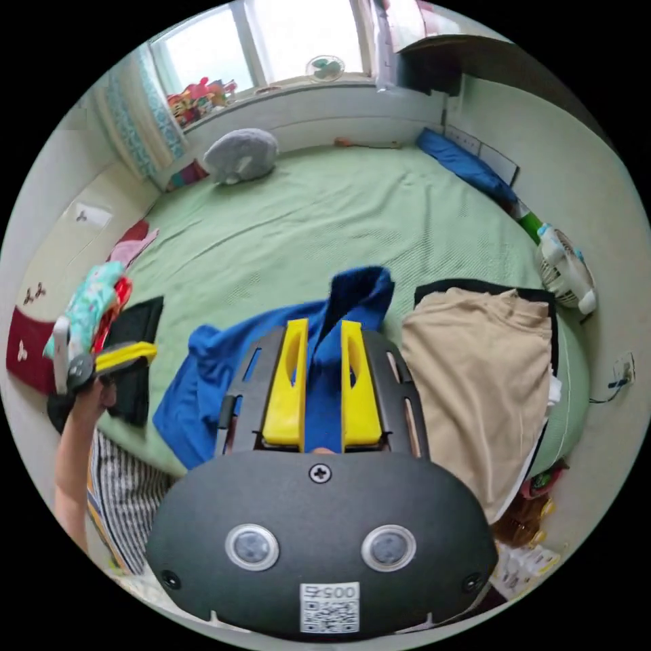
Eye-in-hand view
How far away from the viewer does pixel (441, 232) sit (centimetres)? approximately 41.0 cm
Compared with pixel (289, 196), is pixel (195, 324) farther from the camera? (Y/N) N
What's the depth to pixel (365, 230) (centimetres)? approximately 43.4 cm
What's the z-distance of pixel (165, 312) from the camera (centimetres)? approximately 42.7 cm
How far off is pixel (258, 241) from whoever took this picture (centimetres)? approximately 48.0 cm
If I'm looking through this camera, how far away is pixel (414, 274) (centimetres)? approximately 35.9 cm
